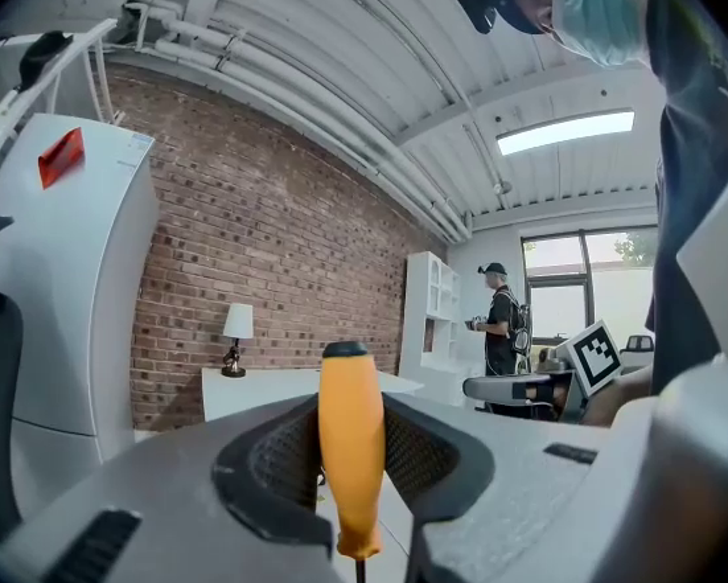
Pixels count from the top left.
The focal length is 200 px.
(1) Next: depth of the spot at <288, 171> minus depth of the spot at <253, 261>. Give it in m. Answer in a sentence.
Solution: Depth difference is 0.20 metres.
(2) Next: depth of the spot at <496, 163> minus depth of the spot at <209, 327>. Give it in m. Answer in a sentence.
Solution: Depth difference is 1.04 metres.
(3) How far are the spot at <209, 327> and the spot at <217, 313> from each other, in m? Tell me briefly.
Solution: 0.09 metres
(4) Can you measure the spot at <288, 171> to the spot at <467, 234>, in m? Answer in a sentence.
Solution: It's about 2.72 metres.
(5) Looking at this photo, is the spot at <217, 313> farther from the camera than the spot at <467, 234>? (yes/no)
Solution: no
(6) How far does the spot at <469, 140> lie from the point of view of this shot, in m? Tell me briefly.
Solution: Looks like 1.77 metres.
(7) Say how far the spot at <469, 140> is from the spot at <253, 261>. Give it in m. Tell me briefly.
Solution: Straight line: 2.44 metres.
